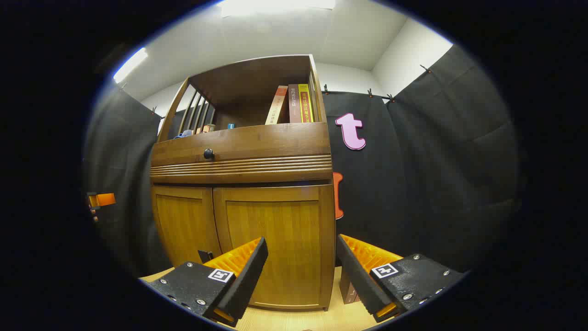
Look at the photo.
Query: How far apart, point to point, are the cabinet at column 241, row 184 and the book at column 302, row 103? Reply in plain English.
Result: The distance is about 40.8 cm.
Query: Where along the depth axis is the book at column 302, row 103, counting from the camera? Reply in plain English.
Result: I'd say 51.2 cm.
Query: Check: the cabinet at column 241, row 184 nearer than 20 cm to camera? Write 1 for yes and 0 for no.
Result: 0
